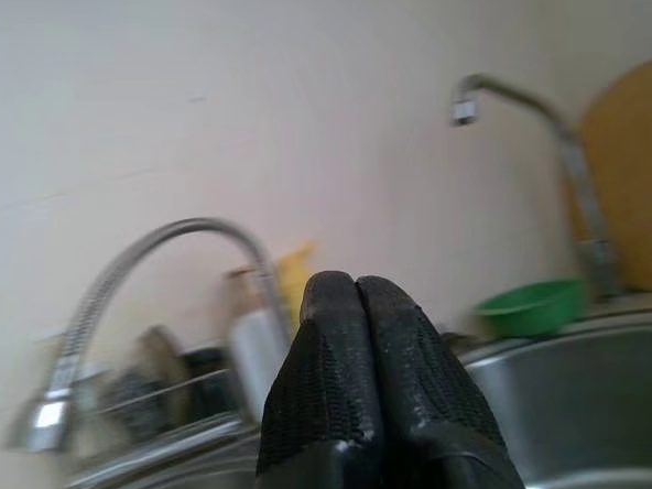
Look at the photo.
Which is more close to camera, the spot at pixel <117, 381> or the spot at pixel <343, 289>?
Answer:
spot at pixel <343, 289>
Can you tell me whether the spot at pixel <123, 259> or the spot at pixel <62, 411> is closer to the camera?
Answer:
spot at pixel <62, 411>
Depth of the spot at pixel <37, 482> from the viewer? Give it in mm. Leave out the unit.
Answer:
515
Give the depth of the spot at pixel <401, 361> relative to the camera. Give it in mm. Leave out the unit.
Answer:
65
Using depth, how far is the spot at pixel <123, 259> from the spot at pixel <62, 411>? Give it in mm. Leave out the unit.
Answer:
128
